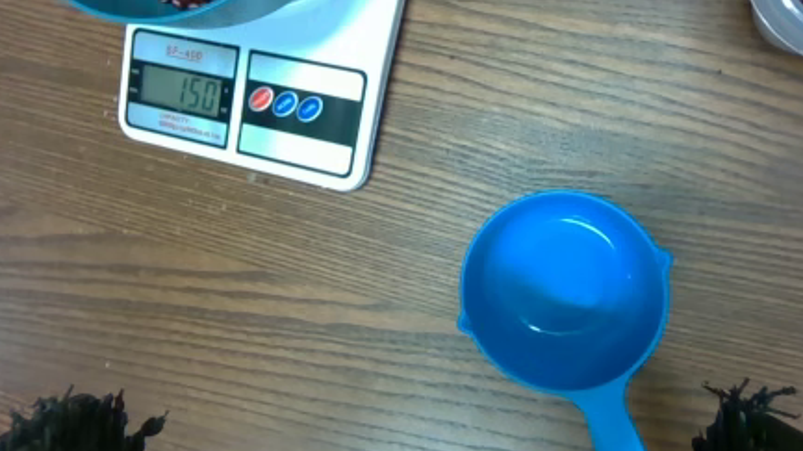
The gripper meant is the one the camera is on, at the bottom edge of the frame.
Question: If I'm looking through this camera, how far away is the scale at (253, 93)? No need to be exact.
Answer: Somewhere near 323 millimeters.

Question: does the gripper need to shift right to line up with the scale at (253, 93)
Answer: nope

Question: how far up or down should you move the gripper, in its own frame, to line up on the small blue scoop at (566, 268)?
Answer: It's 72 millimeters down in the gripper's frame.

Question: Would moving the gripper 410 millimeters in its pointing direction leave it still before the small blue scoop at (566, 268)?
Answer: nope

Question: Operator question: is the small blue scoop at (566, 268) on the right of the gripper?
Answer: yep

